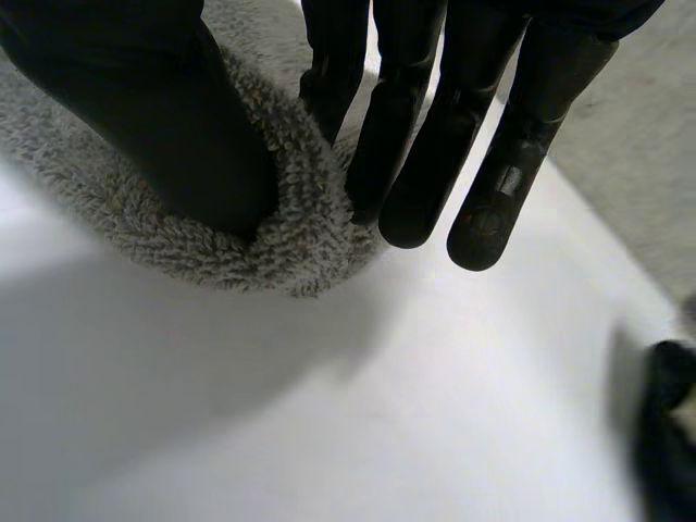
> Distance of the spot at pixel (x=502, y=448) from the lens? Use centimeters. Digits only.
17.8
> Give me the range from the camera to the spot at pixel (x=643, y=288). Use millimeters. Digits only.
446
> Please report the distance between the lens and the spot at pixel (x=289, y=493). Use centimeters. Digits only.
12.3
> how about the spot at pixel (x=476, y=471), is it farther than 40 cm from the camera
no
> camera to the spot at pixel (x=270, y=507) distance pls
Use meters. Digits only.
0.118
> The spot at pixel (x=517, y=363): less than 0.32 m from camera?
yes
